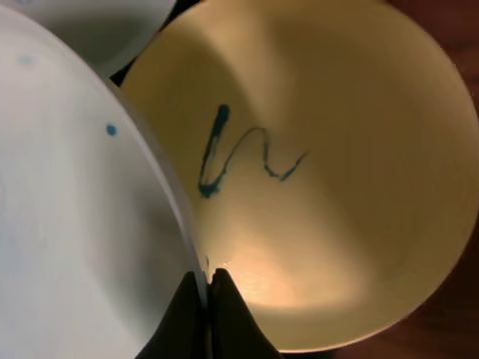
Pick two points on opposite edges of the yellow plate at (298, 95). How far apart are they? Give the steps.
Real size ≈ 14.7 cm
Edge pixels: (195, 212), (464, 86)
Size in the image = √((464 - 195)² + (212 - 86)²) = 297 px
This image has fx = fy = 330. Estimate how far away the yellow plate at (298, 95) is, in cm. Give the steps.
Depth = focal length · real size / size in the image = 330 · 14.7 / 297 = 16.3 cm
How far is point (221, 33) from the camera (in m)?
0.173
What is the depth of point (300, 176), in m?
0.179
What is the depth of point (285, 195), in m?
0.178
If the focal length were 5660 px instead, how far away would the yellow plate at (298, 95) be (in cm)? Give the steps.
Depth = focal length · real size / size in the image = 5660 · 14.7 / 297 = 280.1 cm
